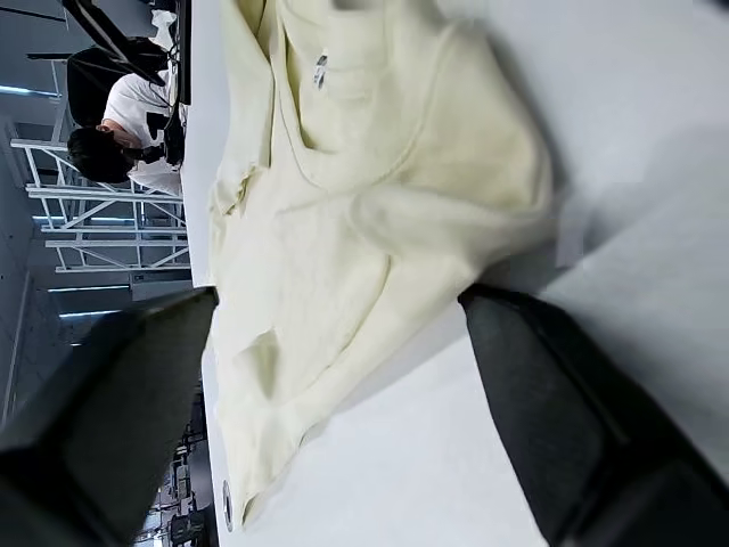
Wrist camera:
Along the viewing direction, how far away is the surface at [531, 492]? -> 63 mm
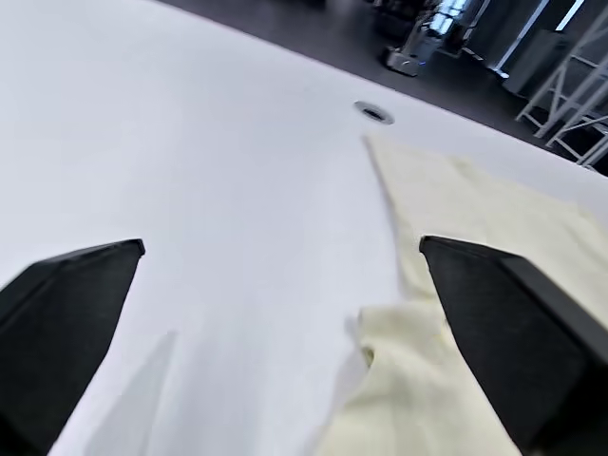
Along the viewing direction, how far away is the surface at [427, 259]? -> 98 mm
